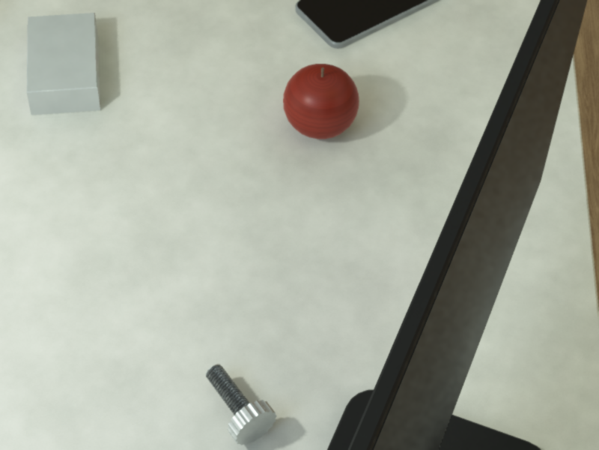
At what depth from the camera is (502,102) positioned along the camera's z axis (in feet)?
2.13

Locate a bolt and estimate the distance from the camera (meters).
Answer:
(244, 412), 1.028 meters

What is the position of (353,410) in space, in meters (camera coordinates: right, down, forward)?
(0.043, 0.148, 1.062)

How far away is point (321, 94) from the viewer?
3.960 feet

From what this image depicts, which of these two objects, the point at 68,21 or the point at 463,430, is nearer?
the point at 463,430

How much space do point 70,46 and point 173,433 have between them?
422 millimetres

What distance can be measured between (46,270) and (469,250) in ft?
1.89

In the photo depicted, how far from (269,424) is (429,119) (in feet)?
1.23

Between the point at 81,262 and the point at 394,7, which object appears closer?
the point at 81,262

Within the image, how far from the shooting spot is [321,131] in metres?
1.22

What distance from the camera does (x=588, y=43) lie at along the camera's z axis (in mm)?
2571

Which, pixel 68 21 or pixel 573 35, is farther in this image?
pixel 68 21

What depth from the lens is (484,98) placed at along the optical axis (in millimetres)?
1294

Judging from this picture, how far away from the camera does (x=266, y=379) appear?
1.09 m

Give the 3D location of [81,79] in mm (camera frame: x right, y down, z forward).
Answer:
(-205, -137, 1252)

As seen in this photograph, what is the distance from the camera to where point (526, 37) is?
0.68 metres

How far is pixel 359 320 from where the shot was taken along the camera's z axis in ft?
3.70

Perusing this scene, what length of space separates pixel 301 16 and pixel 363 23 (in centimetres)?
6.5
